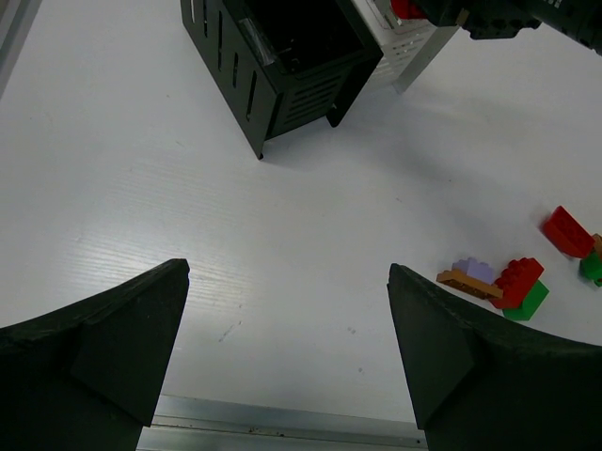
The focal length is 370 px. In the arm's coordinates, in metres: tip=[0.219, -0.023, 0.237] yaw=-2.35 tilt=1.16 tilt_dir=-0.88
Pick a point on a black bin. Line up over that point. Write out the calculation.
Black bin: pixel (280, 75)
Spot straight below the gripper: (240, 304)
Error right in the image ≈ 0.012 m
Error up in the image ≈ 0.167 m
Image right, in the arm's axes = (cos(yaw), sin(yaw)) = (cos(-2.35), sin(-2.35)) = (-0.703, -0.711)
Image up, in the arm's axes = (-sin(yaw), cos(yaw)) = (0.711, -0.703)
Move = error right · image right + error up · image up = 0.012 · (-0.703, -0.711) + 0.167 · (0.711, -0.703) = (0.110, -0.126) m
Target = tip + move = (0.219, -0.023) + (0.110, -0.126) = (0.329, -0.149) m
Distance to move = √(0.110² + (-0.126)²) = 0.167 m
Lined up before moving (within 0.02 m)? 0.167 ≥ 0.02, so no
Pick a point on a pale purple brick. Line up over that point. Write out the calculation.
Pale purple brick: pixel (471, 267)
Spot straight below the gripper: (240, 304)
Error right in the image ≈ 0.246 m
Error up in the image ≈ 0.043 m
Image right, in the arm's axes = (cos(yaw), sin(yaw)) = (cos(-2.35), sin(-2.35)) = (-0.703, -0.711)
Image up, in the arm's axes = (-sin(yaw), cos(yaw)) = (0.711, -0.703)
Move = error right · image right + error up · image up = 0.246 · (-0.703, -0.711) + 0.043 · (0.711, -0.703) = (-0.142, -0.205) m
Target = tip + move = (0.219, -0.023) + (-0.142, -0.205) = (0.077, -0.228) m
Distance to move = √((-0.142)² + (-0.205)²) = 0.249 m
Lined up before moving (within 0.02 m)? 0.249 ≥ 0.02, so no
